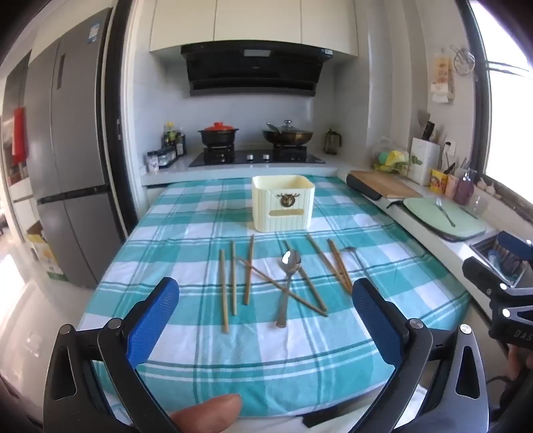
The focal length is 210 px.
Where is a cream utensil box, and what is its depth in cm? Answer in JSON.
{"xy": [282, 200], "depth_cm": 52.3}
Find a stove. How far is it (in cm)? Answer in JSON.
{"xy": [225, 155], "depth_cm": 114.8}
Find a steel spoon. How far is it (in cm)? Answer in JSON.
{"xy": [291, 260], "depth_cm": 43.2}
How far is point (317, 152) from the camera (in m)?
1.427
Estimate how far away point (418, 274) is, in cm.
38.5
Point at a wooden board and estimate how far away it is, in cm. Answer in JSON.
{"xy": [383, 184], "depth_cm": 74.4}
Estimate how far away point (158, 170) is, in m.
0.964
